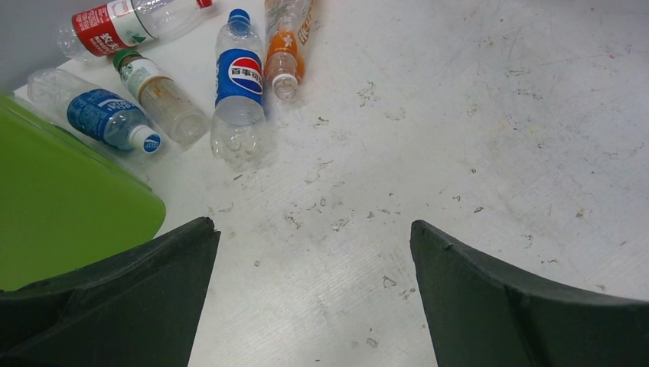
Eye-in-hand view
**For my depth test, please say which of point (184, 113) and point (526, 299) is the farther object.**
The farther one is point (184, 113).

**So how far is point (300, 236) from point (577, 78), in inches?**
Somewhere around 14.6 inches.

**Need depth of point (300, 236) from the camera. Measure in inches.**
Close to 14.5 inches.

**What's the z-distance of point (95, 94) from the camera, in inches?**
Depth: 16.4 inches.

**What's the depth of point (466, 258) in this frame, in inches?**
3.7 inches.

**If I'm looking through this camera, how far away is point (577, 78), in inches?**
It's roughly 15.0 inches from the lens.

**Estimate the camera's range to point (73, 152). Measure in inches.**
11.1 inches, roughly.

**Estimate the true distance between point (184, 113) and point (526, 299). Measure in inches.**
About 16.1 inches, straight-line.

